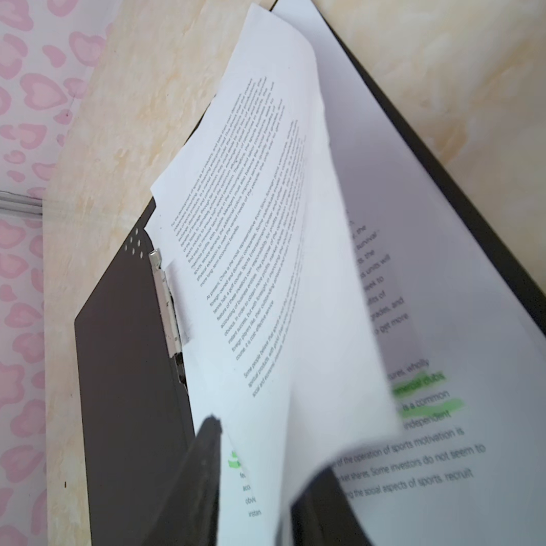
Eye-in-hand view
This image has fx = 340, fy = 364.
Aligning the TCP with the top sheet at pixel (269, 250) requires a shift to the right.
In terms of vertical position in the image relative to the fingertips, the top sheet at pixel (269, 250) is further up.
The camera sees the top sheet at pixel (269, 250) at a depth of 22 cm.
